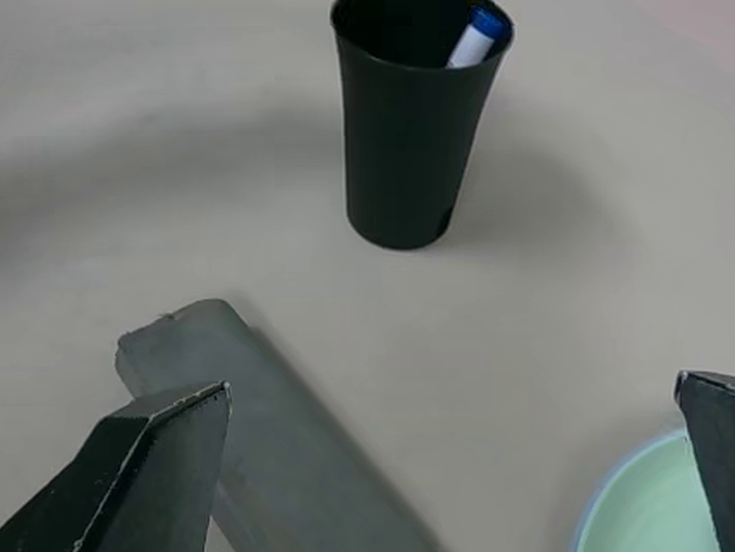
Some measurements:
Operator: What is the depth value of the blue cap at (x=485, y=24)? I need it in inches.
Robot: 12.5 in
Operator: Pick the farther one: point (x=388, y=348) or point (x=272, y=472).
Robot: point (x=388, y=348)
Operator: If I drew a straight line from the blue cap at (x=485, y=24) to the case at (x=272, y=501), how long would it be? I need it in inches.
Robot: 9.0 in
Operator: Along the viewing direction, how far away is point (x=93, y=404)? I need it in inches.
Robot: 11.6 in
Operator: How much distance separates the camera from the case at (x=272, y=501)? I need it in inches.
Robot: 9.7 in
